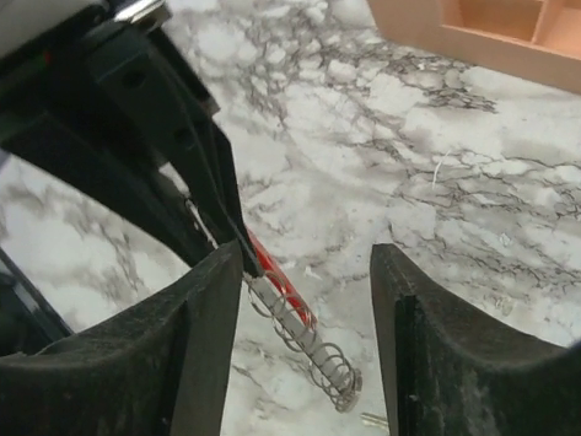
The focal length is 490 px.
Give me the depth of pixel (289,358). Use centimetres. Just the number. 38.9
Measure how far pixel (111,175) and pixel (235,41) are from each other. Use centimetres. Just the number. 43.3
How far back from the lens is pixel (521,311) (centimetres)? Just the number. 32.8
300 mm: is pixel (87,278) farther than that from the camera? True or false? True
